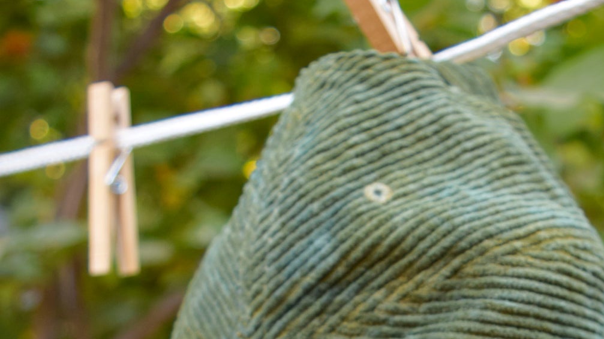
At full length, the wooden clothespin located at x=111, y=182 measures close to 6.9 cm.
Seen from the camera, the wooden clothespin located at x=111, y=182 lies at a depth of 55.7 cm.
